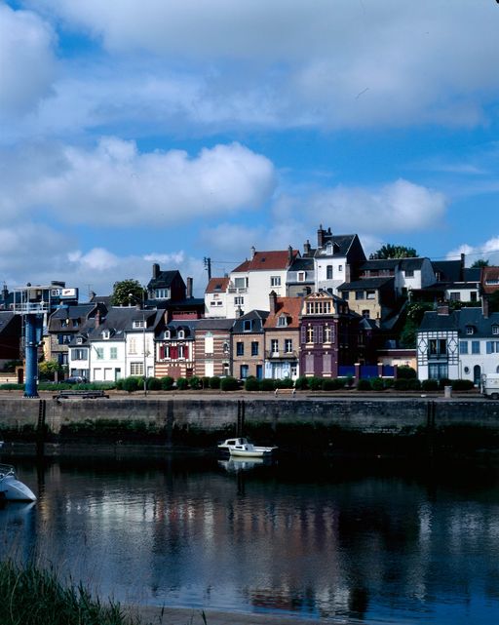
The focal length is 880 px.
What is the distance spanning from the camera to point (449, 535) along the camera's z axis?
38344 millimetres

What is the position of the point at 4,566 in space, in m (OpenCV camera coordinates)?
(-5.67, 5.87, 20.31)

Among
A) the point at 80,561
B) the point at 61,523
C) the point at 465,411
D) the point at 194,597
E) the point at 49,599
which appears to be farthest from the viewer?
the point at 465,411

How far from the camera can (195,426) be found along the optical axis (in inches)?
2687

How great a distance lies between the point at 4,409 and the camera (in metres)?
74.1

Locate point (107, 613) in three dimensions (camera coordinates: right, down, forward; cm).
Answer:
(-285, 606, 1766)

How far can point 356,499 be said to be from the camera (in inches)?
1828

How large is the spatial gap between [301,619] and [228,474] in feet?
109

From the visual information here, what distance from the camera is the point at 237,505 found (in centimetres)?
4581

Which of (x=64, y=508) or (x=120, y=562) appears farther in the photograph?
(x=64, y=508)

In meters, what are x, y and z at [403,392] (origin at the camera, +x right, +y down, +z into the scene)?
(13.76, 7.12, 78.12)

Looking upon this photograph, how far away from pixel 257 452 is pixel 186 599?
34186 millimetres

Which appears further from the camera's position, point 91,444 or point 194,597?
point 91,444

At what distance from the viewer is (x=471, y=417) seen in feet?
200

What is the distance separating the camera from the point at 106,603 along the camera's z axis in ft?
81.1

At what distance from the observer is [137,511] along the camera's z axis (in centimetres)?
4488

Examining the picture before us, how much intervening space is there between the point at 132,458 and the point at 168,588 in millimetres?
37030

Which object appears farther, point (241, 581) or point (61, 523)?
point (61, 523)

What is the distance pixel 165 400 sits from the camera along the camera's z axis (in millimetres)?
69875

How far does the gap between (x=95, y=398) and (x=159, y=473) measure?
20.9 m

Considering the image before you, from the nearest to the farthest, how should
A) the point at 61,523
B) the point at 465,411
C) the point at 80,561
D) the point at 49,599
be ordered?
the point at 49,599 → the point at 80,561 → the point at 61,523 → the point at 465,411

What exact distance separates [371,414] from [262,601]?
3646cm

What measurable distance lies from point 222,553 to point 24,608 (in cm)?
1890
